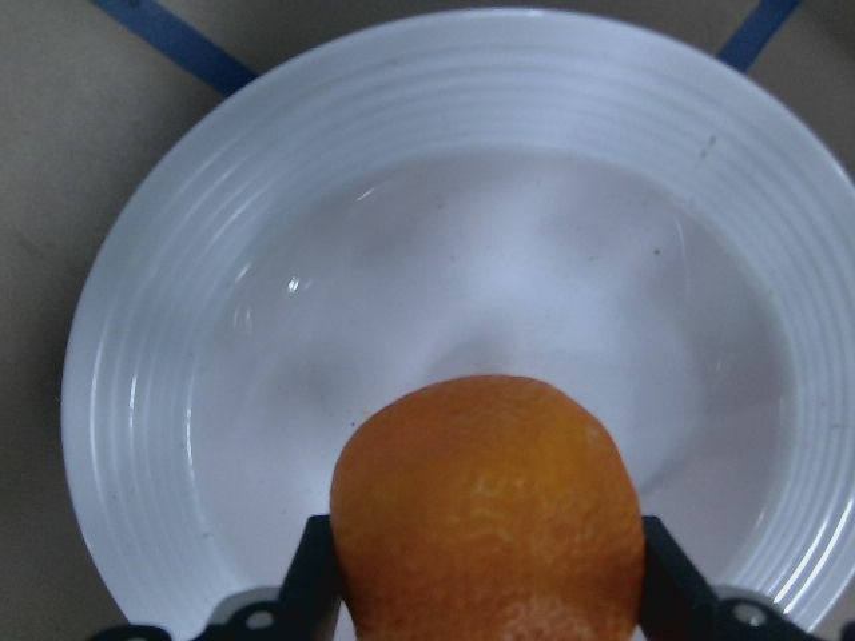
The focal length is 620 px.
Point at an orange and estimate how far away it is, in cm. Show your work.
Location: (485, 517)
Edge pixels: (330, 508), (637, 508)
Size in pixels = 637 - 330 = 307 px
Actual size ≈ 6.7 cm
Distance = focal length · actual size / size in pixels = 620 · 6.7 / 307 = 13.5 cm
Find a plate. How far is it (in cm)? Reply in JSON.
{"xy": [553, 196], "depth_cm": 15.9}
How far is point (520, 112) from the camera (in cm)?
14.5
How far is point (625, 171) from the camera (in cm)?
15.2
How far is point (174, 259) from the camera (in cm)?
14.8
